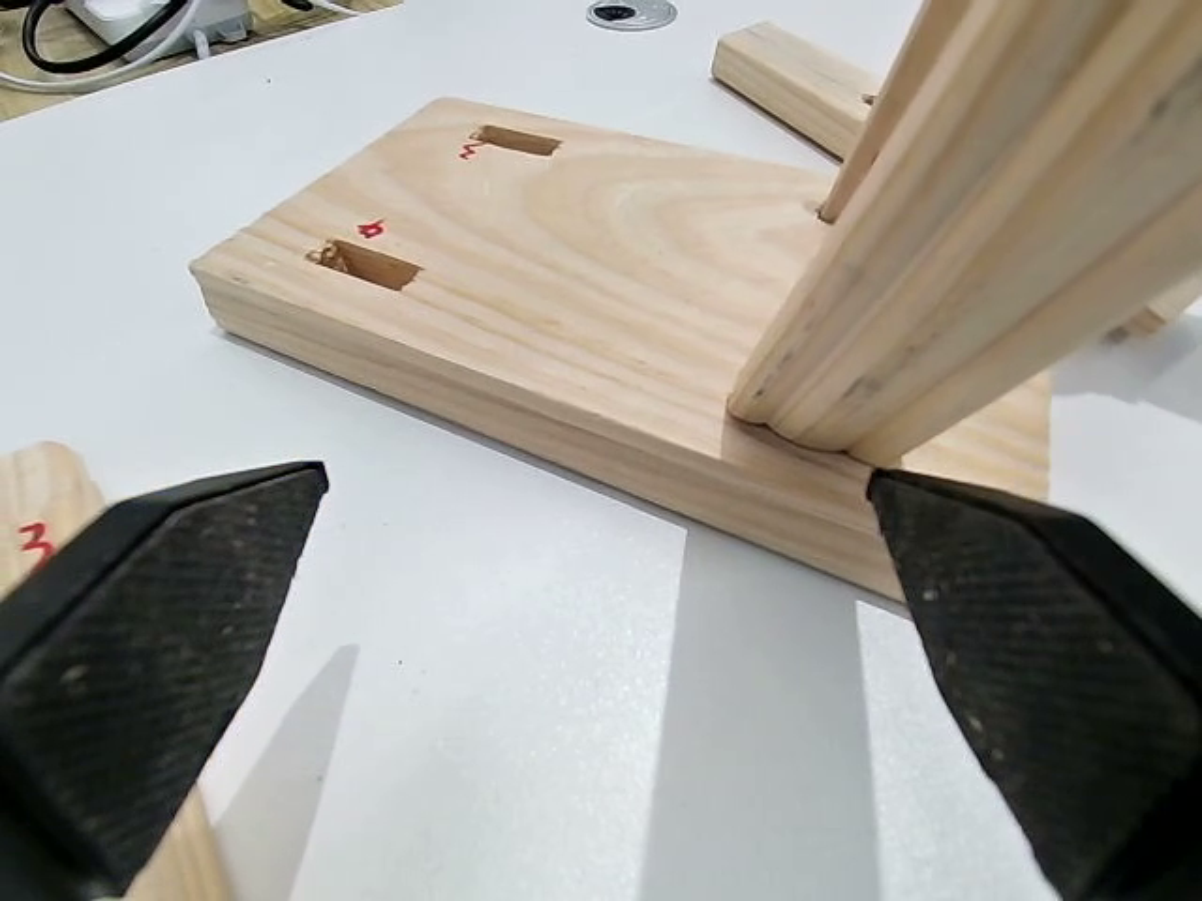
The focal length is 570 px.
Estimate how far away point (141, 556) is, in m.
0.058
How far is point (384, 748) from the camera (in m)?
0.118
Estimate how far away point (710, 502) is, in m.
0.138
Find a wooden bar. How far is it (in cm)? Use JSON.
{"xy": [1028, 192], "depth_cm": 7.0}
